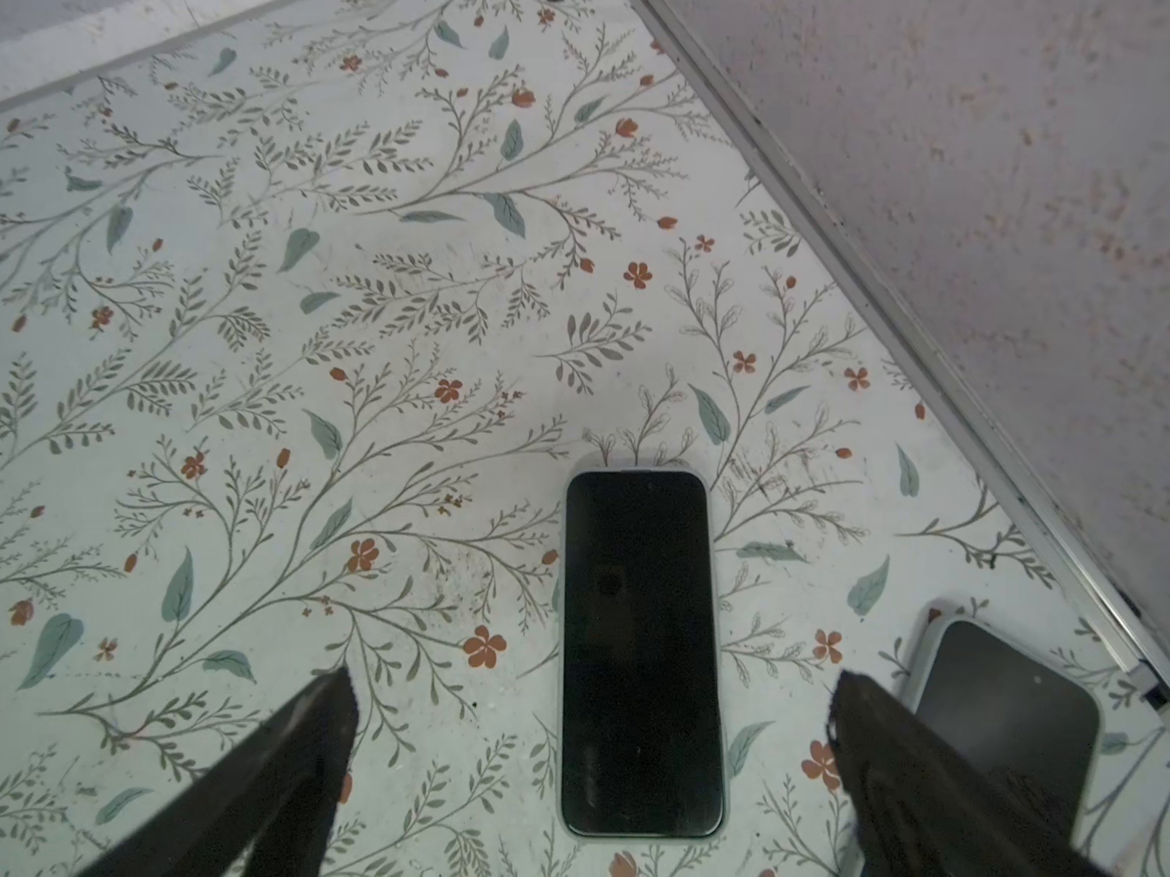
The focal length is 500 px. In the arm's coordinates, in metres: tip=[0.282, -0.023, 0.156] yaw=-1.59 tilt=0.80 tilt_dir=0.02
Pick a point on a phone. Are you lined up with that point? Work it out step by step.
Phone: pixel (640, 653)
Going straight down, the gripper lands at: (606, 644)
Error right in the picture ≈ 0.016 m
Error up in the picture ≈ -0.004 m
Picture right, in the arm's axes = (cos(yaw), sin(yaw)) = (cos(-1.59), sin(-1.59)) = (-0.019, -1.000)
Picture up, in the arm's axes = (-sin(yaw), cos(yaw)) = (1.000, -0.019)
Move = error right · picture right + error up · picture up = 0.016 · (-0.019, -1.000) + (-0.004) · (1.000, -0.019) = (-0.004, -0.016) m
New position = tip + move = (0.282, -0.023) + (-0.004, -0.016) = (0.278, -0.039) m
Distance to move = √((-0.004)² + (-0.016)²) = 0.016 m
Lined up (within 0.02 m)? 0.016 < 0.02, so yes
